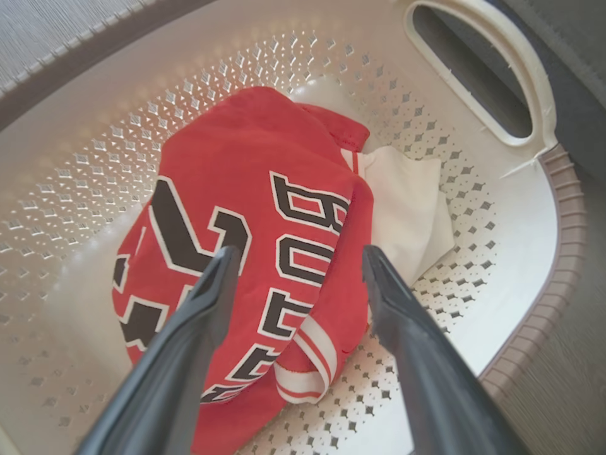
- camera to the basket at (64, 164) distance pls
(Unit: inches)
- 6.6in
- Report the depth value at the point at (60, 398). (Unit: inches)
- 6.5in
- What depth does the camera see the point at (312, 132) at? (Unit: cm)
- 21.0cm
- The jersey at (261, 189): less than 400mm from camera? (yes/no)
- Yes
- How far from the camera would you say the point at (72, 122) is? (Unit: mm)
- 156mm
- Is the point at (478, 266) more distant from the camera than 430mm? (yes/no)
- No
